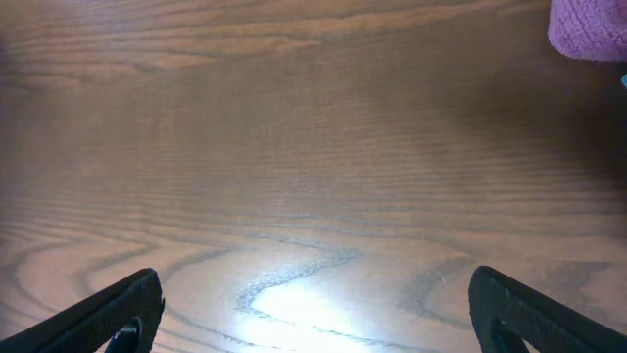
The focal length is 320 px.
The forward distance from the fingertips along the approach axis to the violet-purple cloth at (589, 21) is 0.15 metres.
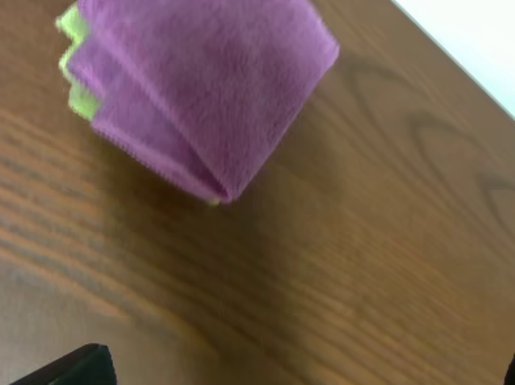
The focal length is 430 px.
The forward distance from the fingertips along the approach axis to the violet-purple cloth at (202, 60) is 0.16 metres.
